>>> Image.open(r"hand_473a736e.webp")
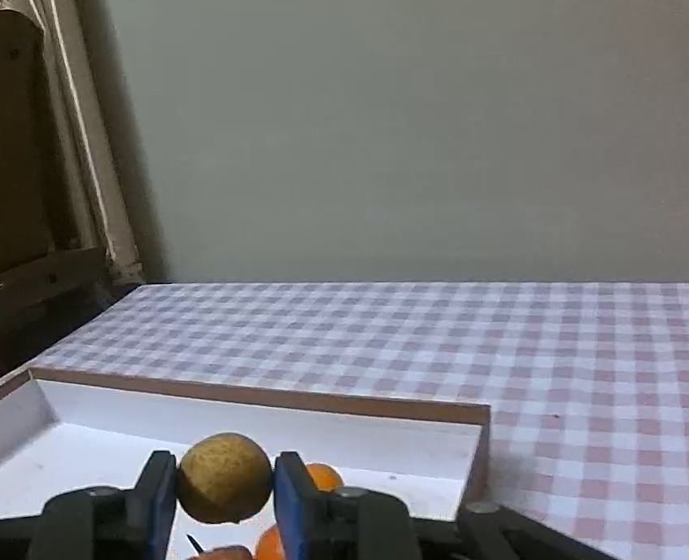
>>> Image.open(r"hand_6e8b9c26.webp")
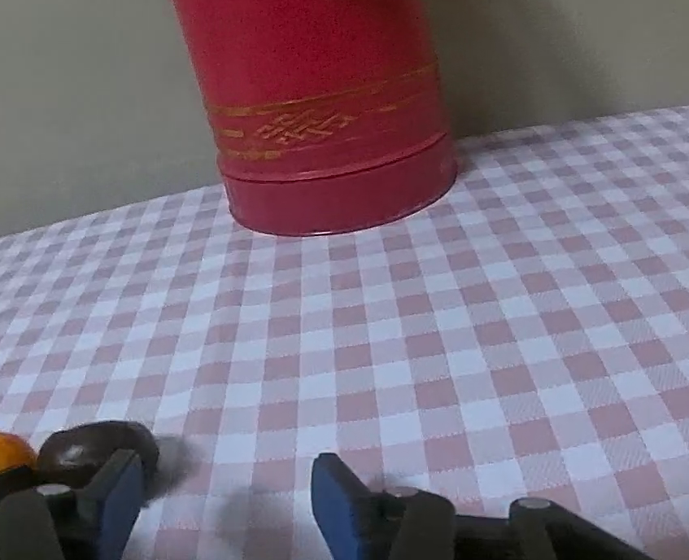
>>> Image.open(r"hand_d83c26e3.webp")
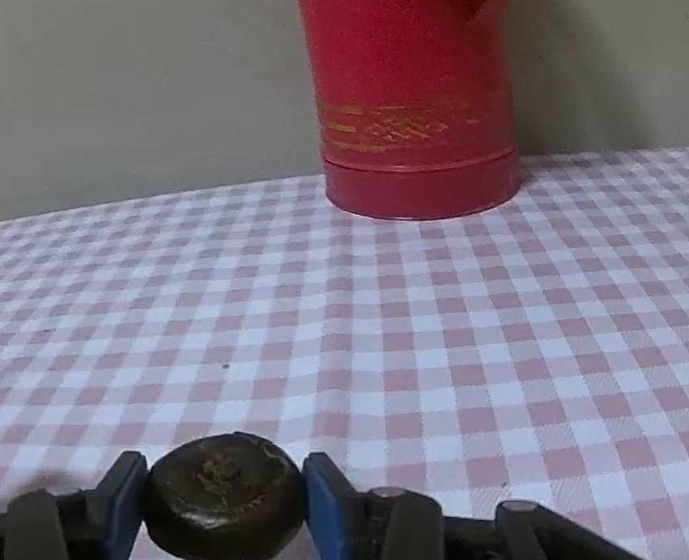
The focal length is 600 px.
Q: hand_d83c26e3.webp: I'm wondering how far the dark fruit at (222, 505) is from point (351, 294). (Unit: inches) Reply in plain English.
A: Approximately 8.7 inches.
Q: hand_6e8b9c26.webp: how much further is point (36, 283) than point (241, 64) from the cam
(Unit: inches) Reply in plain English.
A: Depth difference is 2.1 inches.
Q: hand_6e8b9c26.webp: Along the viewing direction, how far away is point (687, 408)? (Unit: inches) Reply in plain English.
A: 7.3 inches.
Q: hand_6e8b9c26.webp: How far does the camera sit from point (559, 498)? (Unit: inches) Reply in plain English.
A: 6.6 inches, roughly.
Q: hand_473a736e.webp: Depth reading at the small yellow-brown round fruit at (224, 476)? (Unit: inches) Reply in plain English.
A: Close to 5.0 inches.
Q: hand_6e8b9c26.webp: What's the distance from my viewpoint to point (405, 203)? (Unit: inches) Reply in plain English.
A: The camera is 13.4 inches from point (405, 203).
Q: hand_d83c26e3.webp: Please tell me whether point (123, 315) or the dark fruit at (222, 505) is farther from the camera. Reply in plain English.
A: point (123, 315)
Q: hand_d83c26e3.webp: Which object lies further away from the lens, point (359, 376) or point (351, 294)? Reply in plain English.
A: Point (351, 294), I'd say.
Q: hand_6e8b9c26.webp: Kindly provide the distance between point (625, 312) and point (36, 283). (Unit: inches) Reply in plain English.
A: I'd say 13.4 inches.
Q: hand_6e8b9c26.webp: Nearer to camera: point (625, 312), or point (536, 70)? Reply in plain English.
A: Point (625, 312) is nearer.
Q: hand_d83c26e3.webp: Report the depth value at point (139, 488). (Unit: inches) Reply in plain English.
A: It's 4.6 inches away.
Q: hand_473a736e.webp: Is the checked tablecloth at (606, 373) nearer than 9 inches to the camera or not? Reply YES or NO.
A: NO
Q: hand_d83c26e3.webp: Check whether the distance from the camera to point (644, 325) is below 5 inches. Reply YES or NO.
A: NO
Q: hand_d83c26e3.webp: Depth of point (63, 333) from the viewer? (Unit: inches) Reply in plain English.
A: Roughly 12.8 inches.
